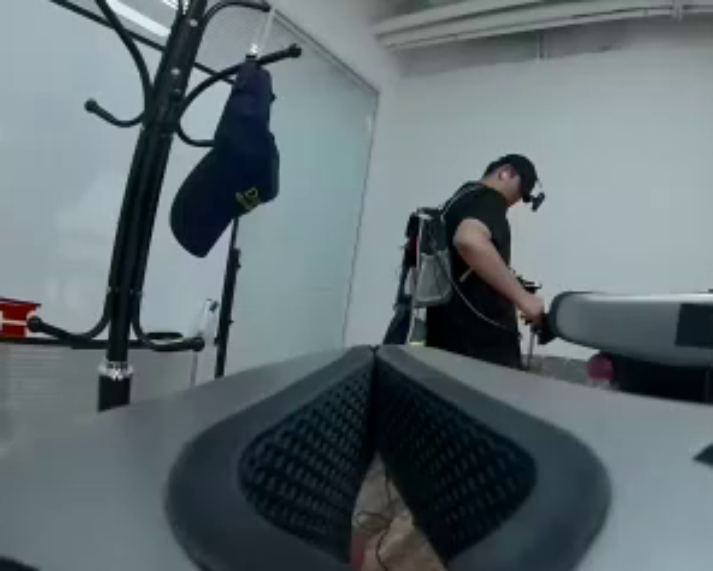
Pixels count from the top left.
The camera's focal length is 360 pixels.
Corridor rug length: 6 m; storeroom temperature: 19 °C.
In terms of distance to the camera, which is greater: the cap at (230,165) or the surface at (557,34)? In terms of distance to the camera, between the cap at (230,165) and the surface at (557,34) the larger belongs to the surface at (557,34).
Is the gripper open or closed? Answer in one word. Closed
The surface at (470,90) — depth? The distance from the camera to the surface at (470,90) is 2.11 metres.
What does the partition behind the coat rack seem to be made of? It seems to be made of glass.
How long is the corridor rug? The corridor rug is 6 m long.
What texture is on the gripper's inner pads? A raised, bumpy grid
